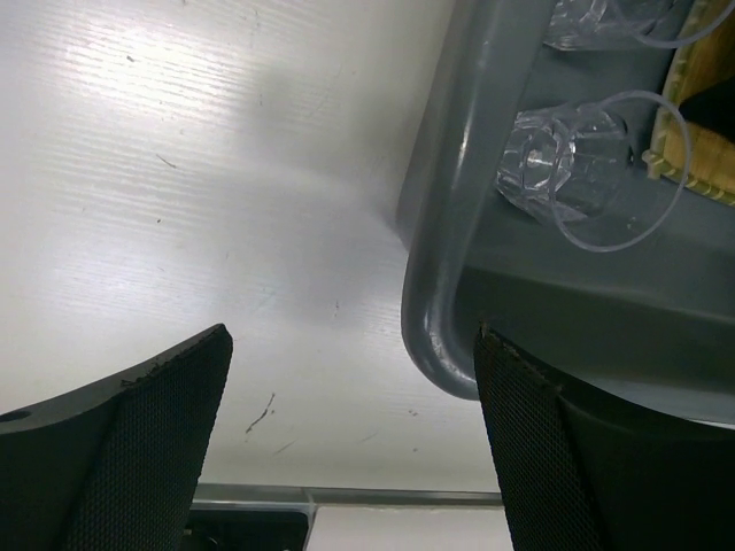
(1) Give a pixel on any cup, and its distance along the optical axis in inches.
Solution: (574, 172), 13.2 inches
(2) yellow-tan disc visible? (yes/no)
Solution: no
(3) What's the depth of the surface at (395, 154) in this frame?
Solution: 11.8 inches from the camera.
(4) Depth reading at the surface at (721, 165)?
Solution: Roughly 13.6 inches.
